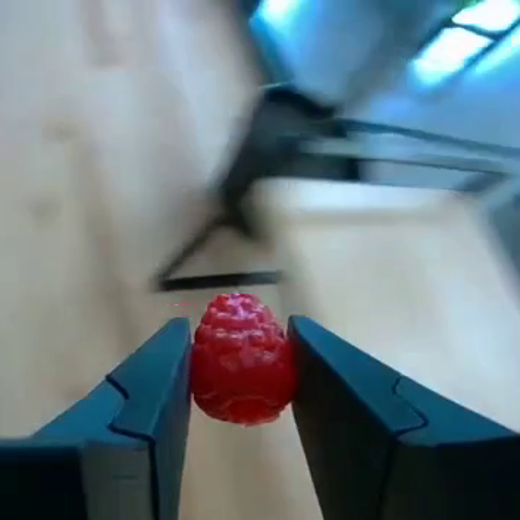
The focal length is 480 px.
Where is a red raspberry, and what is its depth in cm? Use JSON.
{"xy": [243, 382], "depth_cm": 9.3}
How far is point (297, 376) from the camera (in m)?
0.09
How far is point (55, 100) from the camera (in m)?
0.42
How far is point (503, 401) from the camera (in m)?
0.27
